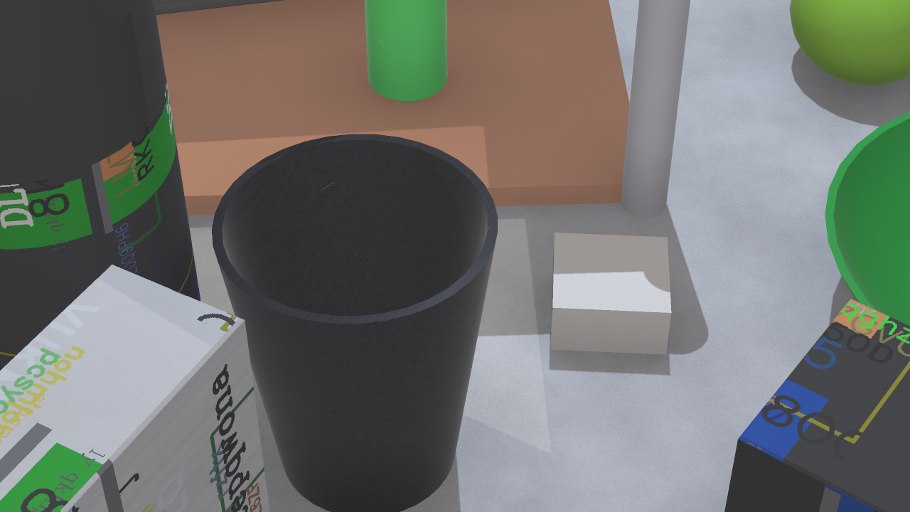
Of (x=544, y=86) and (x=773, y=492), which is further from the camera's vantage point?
(x=544, y=86)

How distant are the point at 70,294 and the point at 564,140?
0.26 meters

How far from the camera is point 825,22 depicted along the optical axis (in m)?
0.64

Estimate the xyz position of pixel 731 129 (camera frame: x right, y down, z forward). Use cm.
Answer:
(11.5, -5.3, 65.2)

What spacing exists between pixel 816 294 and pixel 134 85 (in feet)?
0.94

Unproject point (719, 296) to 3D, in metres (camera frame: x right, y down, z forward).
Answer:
(0.097, 0.015, 0.579)

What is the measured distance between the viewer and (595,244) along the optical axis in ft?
1.87

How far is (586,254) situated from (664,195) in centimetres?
6.0

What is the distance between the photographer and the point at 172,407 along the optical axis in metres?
0.32

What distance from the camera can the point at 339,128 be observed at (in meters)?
0.64

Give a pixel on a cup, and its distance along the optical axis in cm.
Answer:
(360, 256), 51.1 cm

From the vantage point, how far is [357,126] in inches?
25.12

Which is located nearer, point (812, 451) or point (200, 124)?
point (812, 451)

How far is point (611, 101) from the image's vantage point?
2.133 ft

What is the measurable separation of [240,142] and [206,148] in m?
0.01

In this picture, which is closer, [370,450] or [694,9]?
[370,450]

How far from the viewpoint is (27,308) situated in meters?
0.42

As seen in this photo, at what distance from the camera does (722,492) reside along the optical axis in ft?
1.68
